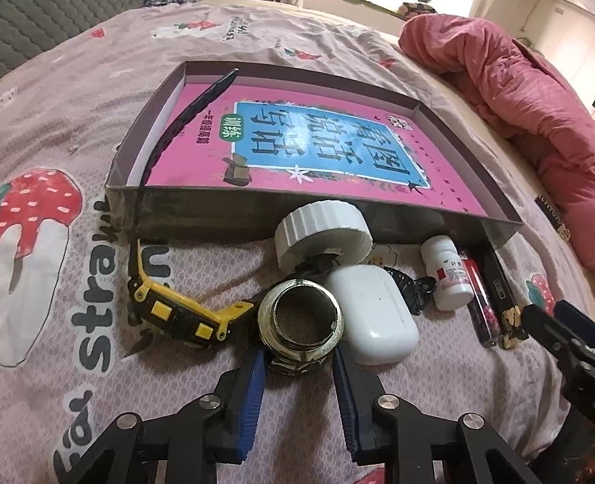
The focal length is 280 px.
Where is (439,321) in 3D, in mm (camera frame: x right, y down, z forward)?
(91, 49, 158)

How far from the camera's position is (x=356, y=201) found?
0.470ft

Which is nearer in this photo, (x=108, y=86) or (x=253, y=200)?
(x=253, y=200)

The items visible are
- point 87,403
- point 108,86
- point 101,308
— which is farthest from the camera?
point 108,86

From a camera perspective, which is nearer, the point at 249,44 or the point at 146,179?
the point at 146,179

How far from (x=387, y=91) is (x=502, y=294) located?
277 millimetres

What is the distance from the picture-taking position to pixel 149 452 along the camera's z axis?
5.2 centimetres

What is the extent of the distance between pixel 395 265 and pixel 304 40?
0.561m

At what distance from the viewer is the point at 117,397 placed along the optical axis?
0.088 meters

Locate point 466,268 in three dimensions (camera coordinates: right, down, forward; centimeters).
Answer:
(12.9, 1.7, 18.7)

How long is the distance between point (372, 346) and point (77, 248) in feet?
0.530

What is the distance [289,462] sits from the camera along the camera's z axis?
94mm

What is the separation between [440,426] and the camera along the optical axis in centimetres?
6.0

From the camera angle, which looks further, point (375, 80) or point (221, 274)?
point (375, 80)

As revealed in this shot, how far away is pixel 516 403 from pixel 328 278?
0.167 metres

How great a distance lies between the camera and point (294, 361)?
4.07 inches

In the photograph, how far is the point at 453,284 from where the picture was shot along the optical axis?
15.3 cm

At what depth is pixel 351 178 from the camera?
206mm

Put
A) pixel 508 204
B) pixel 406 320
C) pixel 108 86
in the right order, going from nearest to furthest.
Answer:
pixel 406 320, pixel 508 204, pixel 108 86

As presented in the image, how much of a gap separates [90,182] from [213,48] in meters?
0.348

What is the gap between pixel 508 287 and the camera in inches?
6.71

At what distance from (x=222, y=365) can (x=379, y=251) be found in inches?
4.64

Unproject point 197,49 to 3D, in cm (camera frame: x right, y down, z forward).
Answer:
(-15.8, -31.3, 35.4)
